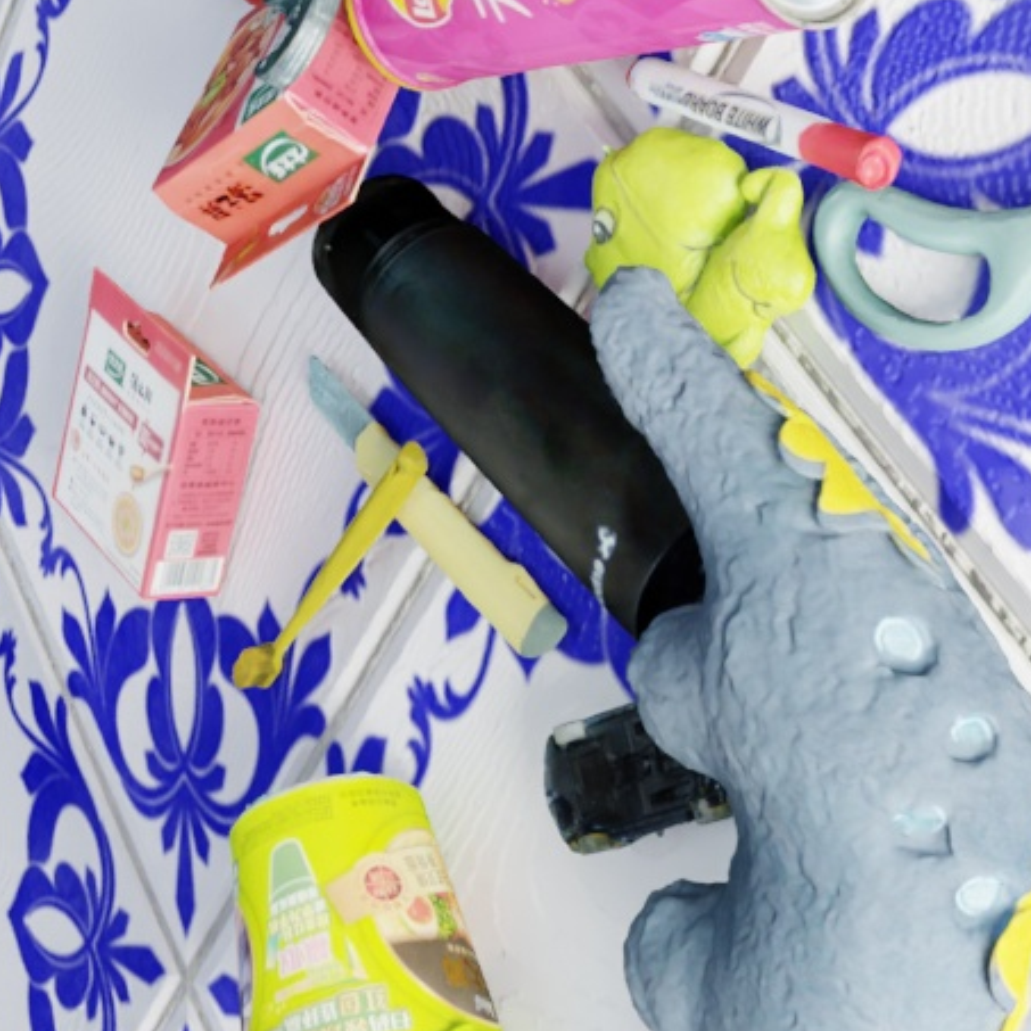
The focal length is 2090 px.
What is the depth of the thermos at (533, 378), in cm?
76.7
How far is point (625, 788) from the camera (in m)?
0.714
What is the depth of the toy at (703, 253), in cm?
71.6
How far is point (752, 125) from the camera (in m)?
0.682
